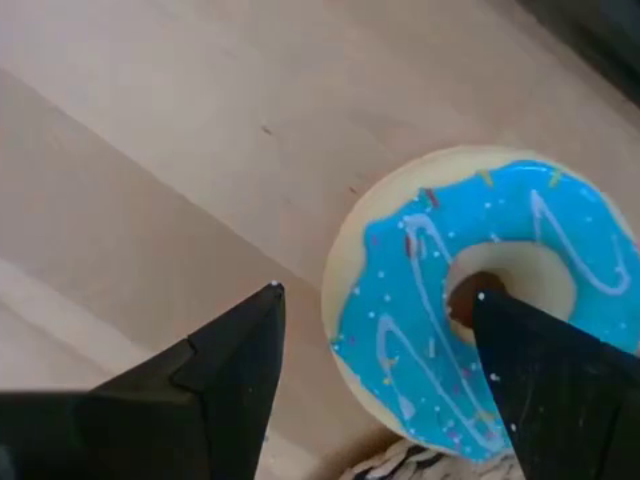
- How far would the fingers have to move in a straight line to touch the blue-iced donut located at (x=415, y=287) in m? Tell me briefly.
- Roughly 0.011 meters.
